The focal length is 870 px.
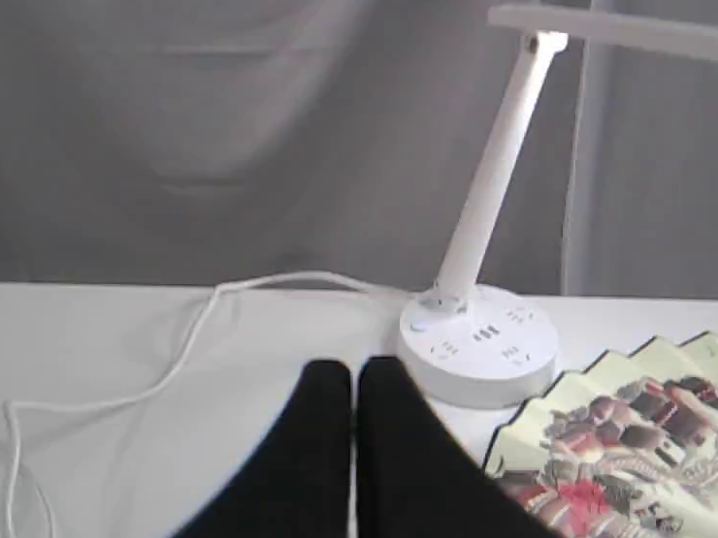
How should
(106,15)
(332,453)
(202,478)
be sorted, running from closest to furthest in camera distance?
(332,453), (202,478), (106,15)

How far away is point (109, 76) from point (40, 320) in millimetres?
872

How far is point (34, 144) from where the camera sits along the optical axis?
167.0cm

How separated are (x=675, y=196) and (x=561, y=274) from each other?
0.858ft

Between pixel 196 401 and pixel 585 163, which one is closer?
pixel 196 401

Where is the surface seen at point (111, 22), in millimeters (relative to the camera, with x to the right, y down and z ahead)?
(-449, -446, 1556)

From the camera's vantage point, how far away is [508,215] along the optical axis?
1687mm

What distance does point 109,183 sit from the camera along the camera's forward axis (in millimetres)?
1707

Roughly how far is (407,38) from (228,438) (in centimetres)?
100.2

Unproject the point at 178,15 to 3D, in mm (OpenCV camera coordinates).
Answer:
(-326, -458, 1545)

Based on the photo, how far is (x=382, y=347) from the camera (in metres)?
0.83

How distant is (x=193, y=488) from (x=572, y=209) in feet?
3.85

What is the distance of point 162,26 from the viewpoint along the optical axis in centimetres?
155.7

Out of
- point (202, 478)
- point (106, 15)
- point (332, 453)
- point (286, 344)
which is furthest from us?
point (106, 15)

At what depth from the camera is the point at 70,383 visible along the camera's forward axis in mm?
773

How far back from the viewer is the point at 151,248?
177.2 cm

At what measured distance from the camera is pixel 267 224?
5.695 ft

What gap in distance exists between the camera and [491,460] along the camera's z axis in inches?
27.84

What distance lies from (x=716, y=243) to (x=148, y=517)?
53.88 inches

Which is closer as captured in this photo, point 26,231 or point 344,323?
point 344,323

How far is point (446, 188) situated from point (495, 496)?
160.6cm

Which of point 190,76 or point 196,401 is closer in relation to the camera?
point 196,401

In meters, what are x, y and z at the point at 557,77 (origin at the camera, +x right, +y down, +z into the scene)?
(0.354, -0.343, 1.549)
